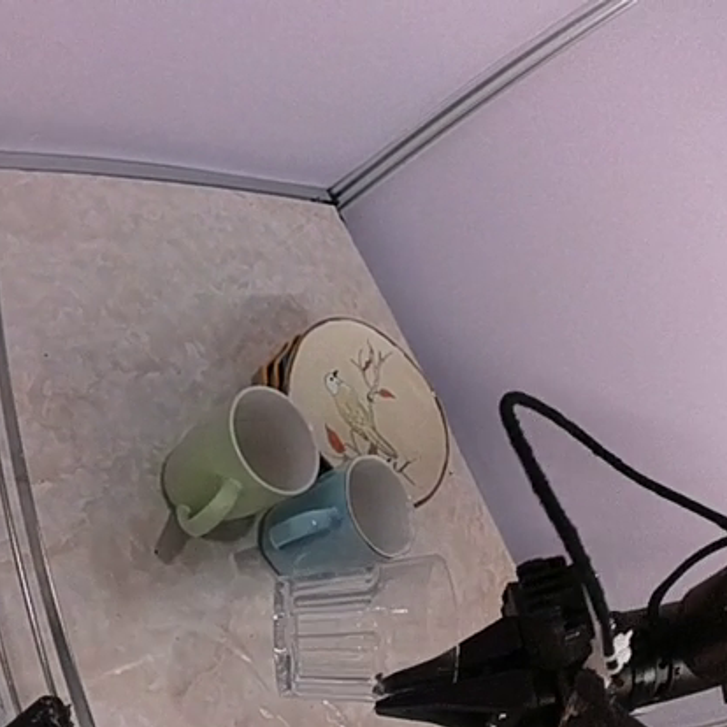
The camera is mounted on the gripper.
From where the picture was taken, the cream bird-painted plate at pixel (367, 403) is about 61.0 cm away.
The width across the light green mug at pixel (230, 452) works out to 7.4 cm.
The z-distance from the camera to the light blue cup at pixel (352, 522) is 43.1 cm.
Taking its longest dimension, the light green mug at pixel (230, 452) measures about 11.9 cm.
